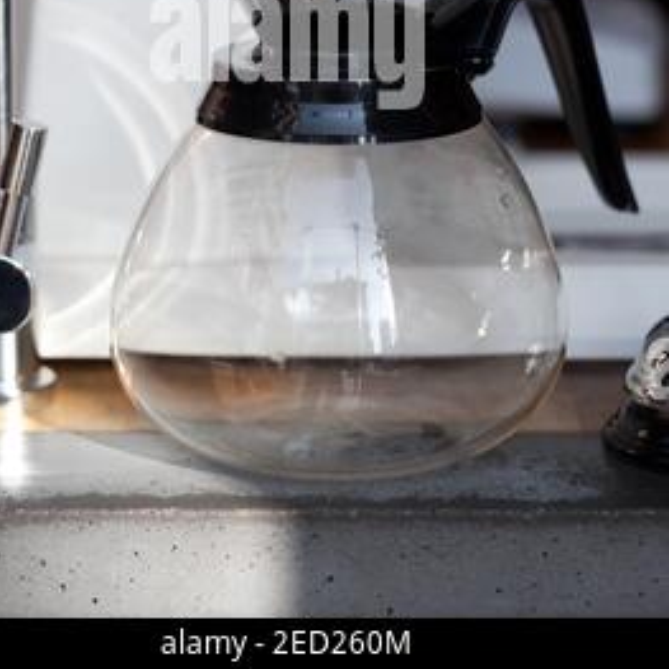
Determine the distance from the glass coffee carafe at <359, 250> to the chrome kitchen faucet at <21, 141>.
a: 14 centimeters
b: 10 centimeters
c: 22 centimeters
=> a
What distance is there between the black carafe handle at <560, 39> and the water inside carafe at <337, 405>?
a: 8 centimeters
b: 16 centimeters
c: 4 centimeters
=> b
